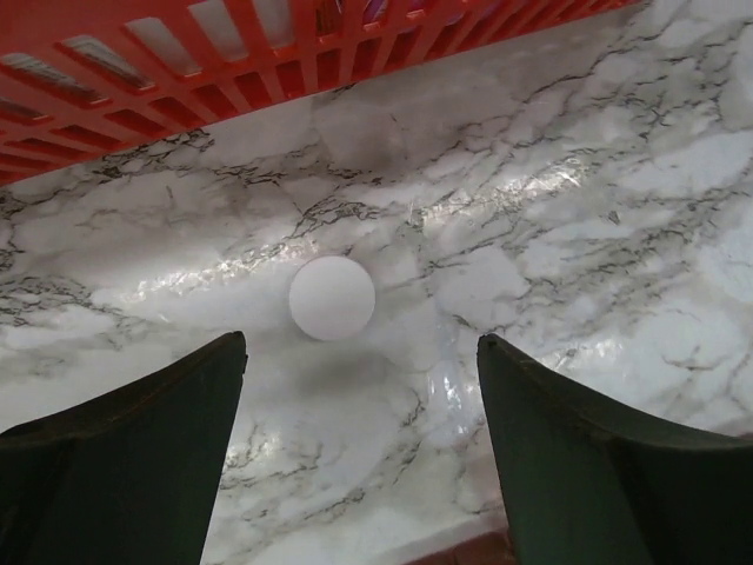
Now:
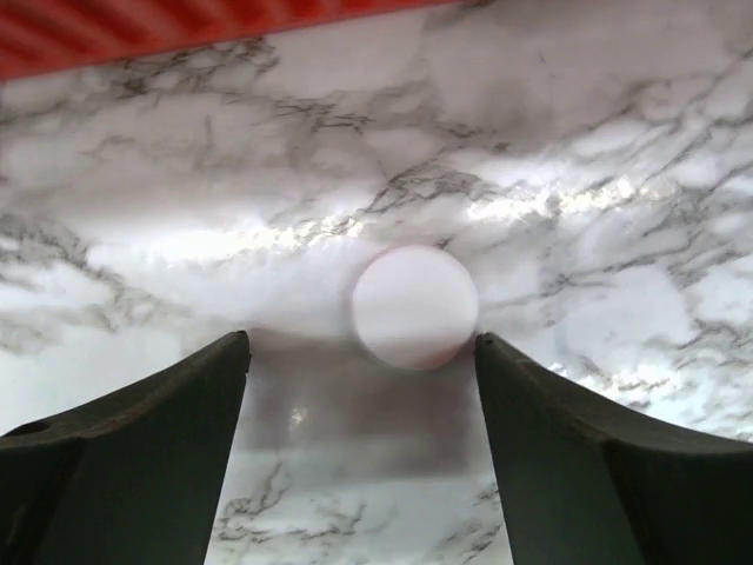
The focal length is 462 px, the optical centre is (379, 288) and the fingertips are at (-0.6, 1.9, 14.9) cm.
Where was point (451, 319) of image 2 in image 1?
[360, 302]
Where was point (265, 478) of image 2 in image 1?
[246, 438]
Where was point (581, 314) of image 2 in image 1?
[449, 286]
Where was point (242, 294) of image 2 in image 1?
[211, 308]
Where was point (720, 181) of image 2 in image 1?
[524, 184]
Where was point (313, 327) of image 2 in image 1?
[265, 323]
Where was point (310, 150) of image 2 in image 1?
[244, 200]
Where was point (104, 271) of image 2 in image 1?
[106, 307]
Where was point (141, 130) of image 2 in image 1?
[120, 202]
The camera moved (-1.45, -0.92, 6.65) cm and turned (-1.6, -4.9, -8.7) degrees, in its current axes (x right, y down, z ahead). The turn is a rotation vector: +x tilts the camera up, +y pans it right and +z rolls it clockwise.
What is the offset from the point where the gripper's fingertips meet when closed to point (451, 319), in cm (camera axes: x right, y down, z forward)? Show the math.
Same point in image 1: (360, 302)
Lens distortion: small
Corrected for the turn = (360, 302) rotated by (1.6, 4.9, 8.7) degrees = (398, 289)
Parallax in x = 398 - 451 = -53 px
Pixels from centre = 398 - 379 = 19 px
Depth = (focal length * move right - pixels from centre * move ahead) / parallax = (462 * (-1.45) - 19 * 6.65) / (-53) = (-669.9 - 126.35) / (-53) = -796.25 / (-53) = 15.0 cm
Right of the camera = (x - centre x) * depth / focal length = (451 - 379) * 15.0 / 462 = 2.3 cm
Down from the camera = (y - centre y) * depth / focal length = (319 - 288) * 15.0 / 462 = 1.0 cm
From the fingertips = (right, down, depth) - fingertips = (2.3, 1.0, 15.0) - (-0.6, 1.9, 14.9) = (2.9, -0.9, 0.1) cm
Between the fingers? maybe
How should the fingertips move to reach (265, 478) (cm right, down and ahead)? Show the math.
Same point in image 1: (246, 438)
Lens distortion: small
Corrected for the turn = (246, 438) rotated by (1.6, 4.9, 8.7) degrees = (269, 403)
Parallax in y = 403 - 478 = -75 px
Pixels from centre = 403 - 288 = 115 px
Depth = (focal length * move down - pixels from centre * move ahead) / parallax = (462 * (-0.92) - 115 * 6.65) / (-75) = (-425.04 - 764.75) / (-75) = -1189.79 / (-75) = 15.9 cm
Right of the camera = (x - centre x) * depth / focal length = (265 - 379) * 15.9 / 462 = -3.9 cm
Down from the camera = (y - centre y) * depth / focal length = (478 - 288) * 15.9 / 462 = 6.5 cm
From the fingertips = (right, down, depth) - fingertips = (-3.9, 6.5, 15.9) - (-0.6, 1.9, 14.9) = (-3.3, 4.6, 1.0) cm
Between the fingers? no
